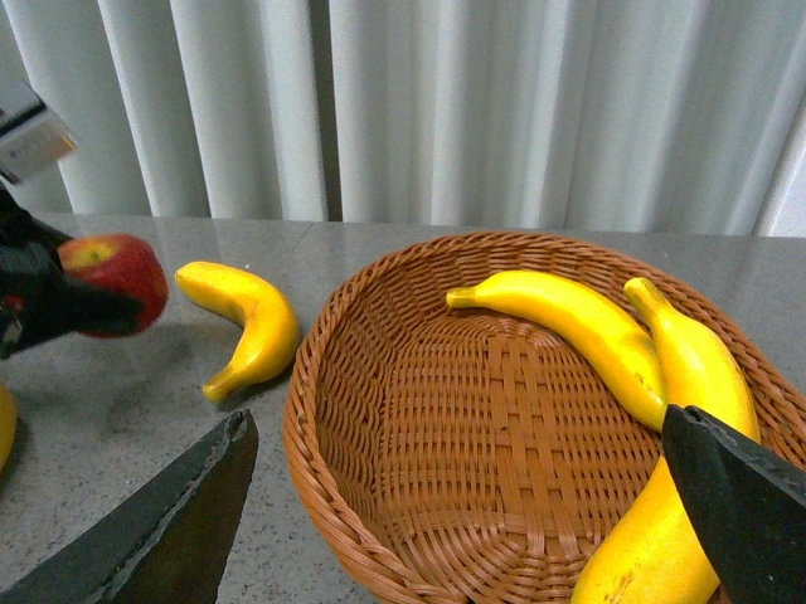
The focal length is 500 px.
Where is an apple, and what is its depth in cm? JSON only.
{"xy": [119, 263], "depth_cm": 30.4}
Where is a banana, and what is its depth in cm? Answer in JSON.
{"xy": [236, 295], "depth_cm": 39.3}
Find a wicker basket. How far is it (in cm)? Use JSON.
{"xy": [466, 459], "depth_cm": 28.3}
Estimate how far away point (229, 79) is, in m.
0.585
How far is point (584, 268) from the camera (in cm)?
39.5
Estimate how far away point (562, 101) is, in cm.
55.5
